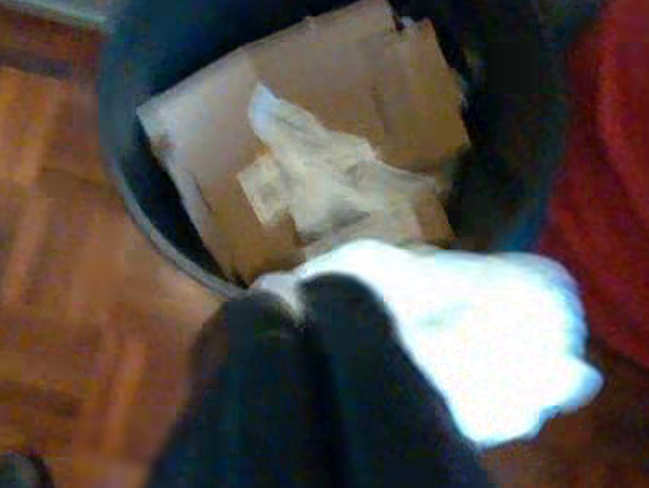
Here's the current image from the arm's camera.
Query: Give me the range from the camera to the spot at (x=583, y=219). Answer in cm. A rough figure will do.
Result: 45cm
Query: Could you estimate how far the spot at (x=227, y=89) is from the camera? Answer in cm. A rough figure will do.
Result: 52cm
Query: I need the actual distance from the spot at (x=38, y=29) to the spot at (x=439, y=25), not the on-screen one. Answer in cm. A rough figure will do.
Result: 46cm
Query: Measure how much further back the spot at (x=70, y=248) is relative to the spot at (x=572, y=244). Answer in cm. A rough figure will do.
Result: 19cm
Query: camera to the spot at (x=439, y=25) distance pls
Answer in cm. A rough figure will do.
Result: 51cm
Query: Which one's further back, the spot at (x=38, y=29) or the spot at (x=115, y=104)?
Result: The spot at (x=38, y=29)
